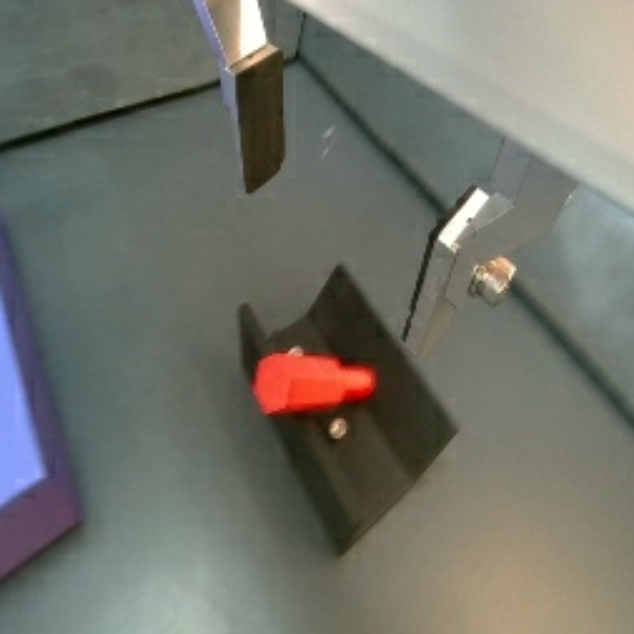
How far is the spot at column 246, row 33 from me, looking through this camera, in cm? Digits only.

12.6

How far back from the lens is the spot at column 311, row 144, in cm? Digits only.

42.5

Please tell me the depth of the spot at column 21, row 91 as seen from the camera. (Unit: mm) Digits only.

363

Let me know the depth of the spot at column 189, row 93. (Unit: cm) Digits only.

44.5

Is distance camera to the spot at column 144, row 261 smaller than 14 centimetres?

no

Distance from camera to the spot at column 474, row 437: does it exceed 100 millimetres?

yes

